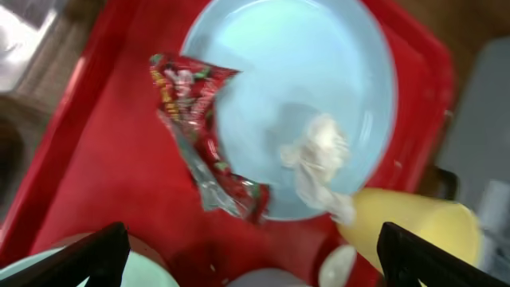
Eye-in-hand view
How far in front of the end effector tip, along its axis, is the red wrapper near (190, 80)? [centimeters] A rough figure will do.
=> Moving straight along its axis, the tool tip reaches the level of the red wrapper near (190, 80) after 8 centimeters.
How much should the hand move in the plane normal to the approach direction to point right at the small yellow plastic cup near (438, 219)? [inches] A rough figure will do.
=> Aligning the claw with the small yellow plastic cup near (438, 219) in the gripper's own frame takes 5 inches right and 2 inches down.
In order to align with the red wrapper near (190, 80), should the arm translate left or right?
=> To reach the red wrapper near (190, 80), the hand has to go left.
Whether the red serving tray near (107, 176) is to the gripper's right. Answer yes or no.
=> no
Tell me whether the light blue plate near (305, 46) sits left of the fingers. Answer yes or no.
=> no
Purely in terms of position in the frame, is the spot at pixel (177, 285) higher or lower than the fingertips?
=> In the frame, the spot at pixel (177, 285) appears lower than the fingertips.
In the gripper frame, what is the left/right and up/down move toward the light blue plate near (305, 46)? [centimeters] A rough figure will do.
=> To center the light blue plate near (305, 46) on the tool axis, the gripper moves 4 centimeters right and 5 centimeters up.
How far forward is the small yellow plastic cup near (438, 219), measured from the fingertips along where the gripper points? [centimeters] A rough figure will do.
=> The along-axis distance from the fingertips to the small yellow plastic cup near (438, 219) works out to 7 centimeters.
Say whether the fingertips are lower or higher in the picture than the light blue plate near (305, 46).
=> The fingertips are lower in the picture.
